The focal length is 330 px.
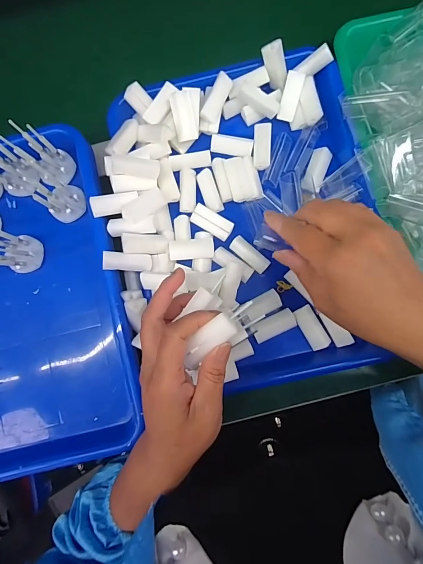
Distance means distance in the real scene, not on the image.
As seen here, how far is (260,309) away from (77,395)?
0.21 metres

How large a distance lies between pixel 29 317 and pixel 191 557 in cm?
27.1

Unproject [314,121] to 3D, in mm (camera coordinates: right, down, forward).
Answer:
(110, -170, 348)

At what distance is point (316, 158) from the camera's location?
352 mm

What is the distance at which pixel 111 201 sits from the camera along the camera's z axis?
31.5 centimetres

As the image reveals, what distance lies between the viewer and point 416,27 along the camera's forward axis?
329 mm

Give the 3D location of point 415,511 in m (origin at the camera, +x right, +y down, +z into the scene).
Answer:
(0.110, 0.124, 0.177)

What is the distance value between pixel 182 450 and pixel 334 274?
164 millimetres

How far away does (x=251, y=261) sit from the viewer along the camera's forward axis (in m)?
0.35

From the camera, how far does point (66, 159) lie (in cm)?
34.7

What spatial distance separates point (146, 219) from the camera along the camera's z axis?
32.2 centimetres

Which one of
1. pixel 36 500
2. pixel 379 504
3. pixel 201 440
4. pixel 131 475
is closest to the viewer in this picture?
pixel 379 504

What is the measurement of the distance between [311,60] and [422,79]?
11.0 cm

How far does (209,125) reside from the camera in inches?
13.92

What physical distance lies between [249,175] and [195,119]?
79 mm

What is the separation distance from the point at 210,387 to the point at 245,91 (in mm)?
298

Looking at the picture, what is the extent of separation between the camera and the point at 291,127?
1.185 ft

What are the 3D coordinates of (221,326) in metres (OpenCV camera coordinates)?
(0.007, 0.032, 0.238)

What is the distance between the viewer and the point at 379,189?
0.33m

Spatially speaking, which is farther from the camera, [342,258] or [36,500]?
[36,500]

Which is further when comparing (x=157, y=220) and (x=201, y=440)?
(x=157, y=220)

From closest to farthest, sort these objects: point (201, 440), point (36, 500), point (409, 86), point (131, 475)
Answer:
point (201, 440), point (131, 475), point (409, 86), point (36, 500)

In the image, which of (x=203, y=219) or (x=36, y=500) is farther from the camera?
(x=36, y=500)
